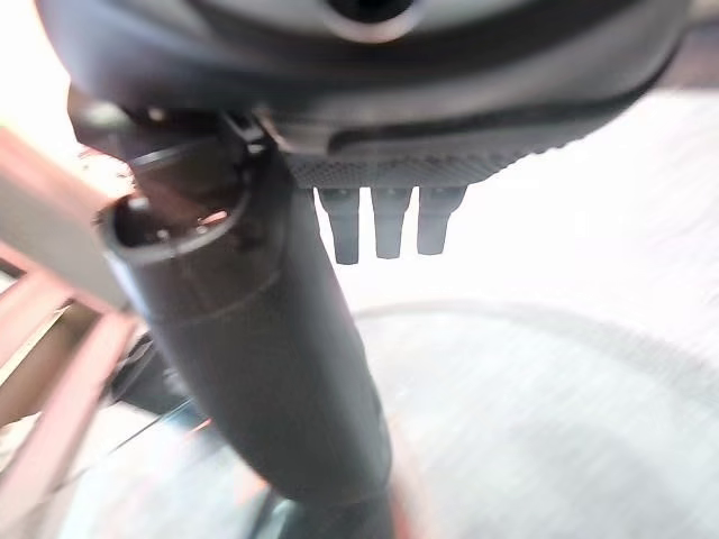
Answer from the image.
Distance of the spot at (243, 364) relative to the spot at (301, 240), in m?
That's roughly 0.026 metres.
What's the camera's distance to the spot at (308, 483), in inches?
Close to 3.3 inches.
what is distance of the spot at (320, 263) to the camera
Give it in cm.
About 6.6 centimetres from the camera.
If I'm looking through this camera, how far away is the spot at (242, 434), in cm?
Its depth is about 7.3 centimetres.
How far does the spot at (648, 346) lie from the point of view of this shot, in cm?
The camera is 41.9 centimetres from the spot at (648, 346).
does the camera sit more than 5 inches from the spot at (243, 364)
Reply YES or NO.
NO
